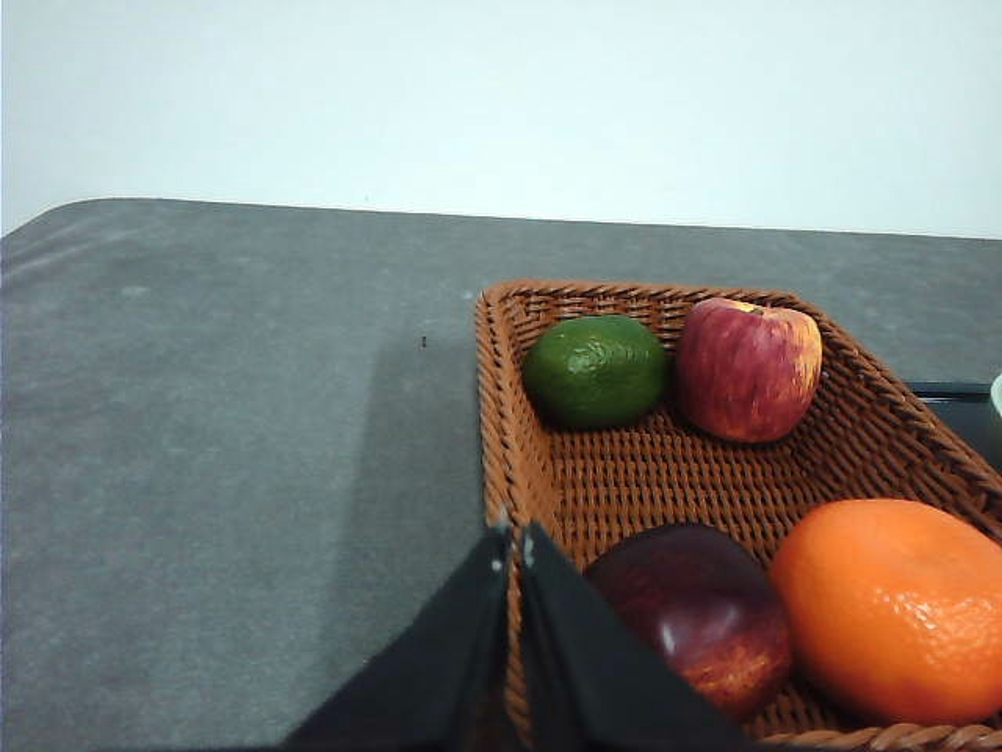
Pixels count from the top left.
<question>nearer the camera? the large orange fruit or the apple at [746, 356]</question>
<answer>The large orange fruit.</answer>
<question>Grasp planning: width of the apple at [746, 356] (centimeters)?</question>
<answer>6.7 centimeters.</answer>
